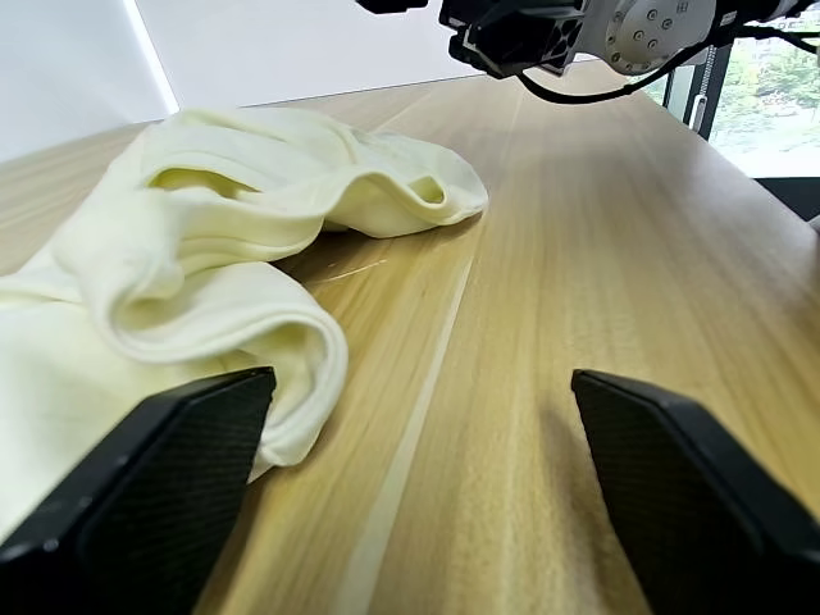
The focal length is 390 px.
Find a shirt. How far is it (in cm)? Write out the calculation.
Location: (219, 218)
Edge pixels: (61, 226), (328, 417)
Span in the image = sqrt((328 - 61)**2 + (417 - 226)**2) = 328 px
Physical span ~ 9.5 cm
Depth = focal length * physical span / span in the image = 390 * 9.5 / 328 = 11.3 cm
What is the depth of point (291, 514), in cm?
9.6
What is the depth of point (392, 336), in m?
0.147
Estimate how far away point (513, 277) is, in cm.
16.8
